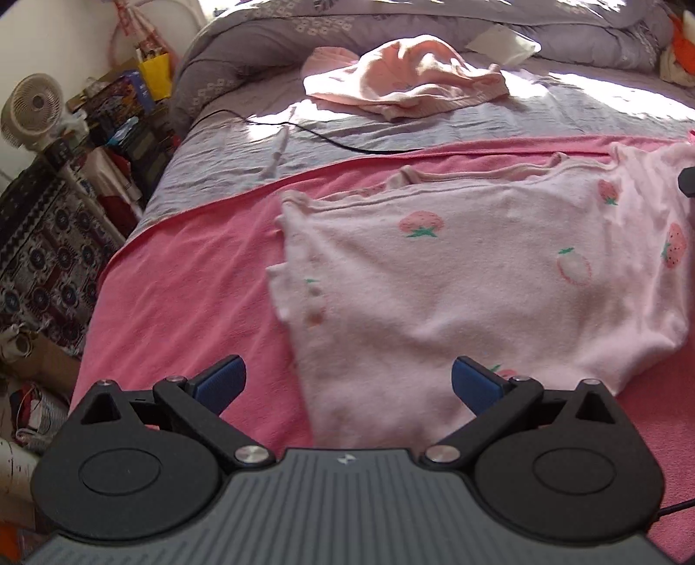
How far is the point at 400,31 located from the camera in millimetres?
607

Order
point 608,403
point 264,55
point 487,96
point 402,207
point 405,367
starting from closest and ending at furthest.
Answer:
point 608,403 < point 405,367 < point 402,207 < point 487,96 < point 264,55

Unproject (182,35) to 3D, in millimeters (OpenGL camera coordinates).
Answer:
(-1097, 1625, -1454)

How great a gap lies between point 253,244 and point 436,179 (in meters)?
0.186

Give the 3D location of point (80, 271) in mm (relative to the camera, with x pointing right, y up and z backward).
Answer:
(-1047, 44, -943)

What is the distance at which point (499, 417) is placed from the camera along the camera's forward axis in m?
0.072

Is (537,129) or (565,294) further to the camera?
(537,129)

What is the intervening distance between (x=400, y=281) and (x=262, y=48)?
2.493 ft

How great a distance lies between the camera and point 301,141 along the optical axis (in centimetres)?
42.7

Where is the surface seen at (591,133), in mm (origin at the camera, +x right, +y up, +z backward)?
(361, 223, -345)

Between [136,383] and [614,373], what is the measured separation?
1.095ft

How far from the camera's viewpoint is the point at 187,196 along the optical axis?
38.8 centimetres

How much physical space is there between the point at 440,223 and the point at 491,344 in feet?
0.335

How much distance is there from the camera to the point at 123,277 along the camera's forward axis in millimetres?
288

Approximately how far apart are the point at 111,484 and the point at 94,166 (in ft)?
5.145

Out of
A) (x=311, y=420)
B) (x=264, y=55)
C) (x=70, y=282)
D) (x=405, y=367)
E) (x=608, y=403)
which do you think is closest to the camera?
(x=608, y=403)

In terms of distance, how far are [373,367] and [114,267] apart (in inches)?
12.86

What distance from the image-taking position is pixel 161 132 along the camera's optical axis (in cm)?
155.2

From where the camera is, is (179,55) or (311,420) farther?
(179,55)

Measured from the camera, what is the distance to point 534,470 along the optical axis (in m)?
0.049

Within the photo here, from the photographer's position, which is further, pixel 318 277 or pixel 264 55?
pixel 264 55

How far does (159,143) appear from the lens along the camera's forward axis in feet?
5.003

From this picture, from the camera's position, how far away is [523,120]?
0.380m
